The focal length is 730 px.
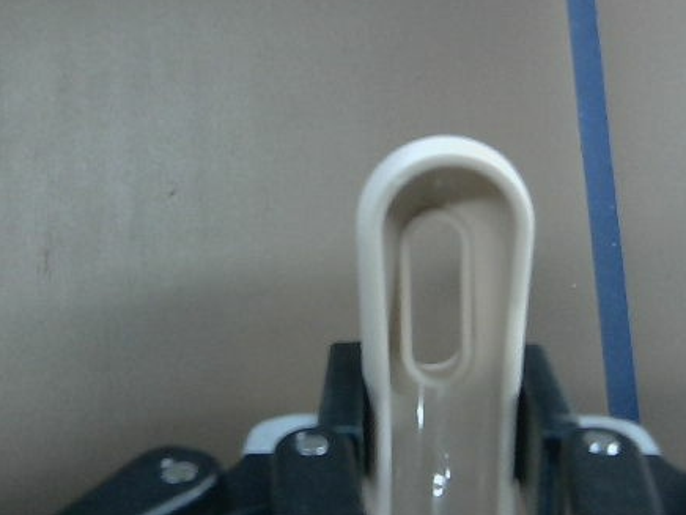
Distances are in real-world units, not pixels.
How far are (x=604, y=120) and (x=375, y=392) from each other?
0.133 metres

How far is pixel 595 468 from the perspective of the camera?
99mm

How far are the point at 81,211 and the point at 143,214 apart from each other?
1.8cm

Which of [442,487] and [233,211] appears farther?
[233,211]

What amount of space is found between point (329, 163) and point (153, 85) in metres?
0.058

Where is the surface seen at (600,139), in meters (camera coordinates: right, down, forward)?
(0.081, -0.037, 0.223)

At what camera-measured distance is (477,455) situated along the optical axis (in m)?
0.157

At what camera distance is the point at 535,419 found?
0.125 meters

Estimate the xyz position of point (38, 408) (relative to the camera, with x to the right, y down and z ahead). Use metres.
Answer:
(-0.088, 0.043, 0.218)

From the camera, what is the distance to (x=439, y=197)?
146 mm

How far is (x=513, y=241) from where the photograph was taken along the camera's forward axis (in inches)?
5.51

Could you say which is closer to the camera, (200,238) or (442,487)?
(442,487)

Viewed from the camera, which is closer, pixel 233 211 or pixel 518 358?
pixel 518 358

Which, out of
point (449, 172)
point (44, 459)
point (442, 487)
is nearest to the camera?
point (449, 172)

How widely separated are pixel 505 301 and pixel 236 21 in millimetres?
131

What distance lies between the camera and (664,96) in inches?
8.81

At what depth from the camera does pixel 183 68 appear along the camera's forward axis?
0.222m

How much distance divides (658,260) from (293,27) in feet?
0.440

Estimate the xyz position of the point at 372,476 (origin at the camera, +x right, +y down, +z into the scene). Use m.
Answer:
(0.005, 0.040, 0.136)

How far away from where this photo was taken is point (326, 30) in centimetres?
22.3

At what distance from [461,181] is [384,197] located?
0.016 m

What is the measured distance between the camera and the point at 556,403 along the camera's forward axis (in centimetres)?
12.7

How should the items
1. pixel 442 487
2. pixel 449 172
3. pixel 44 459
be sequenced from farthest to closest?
pixel 44 459, pixel 442 487, pixel 449 172
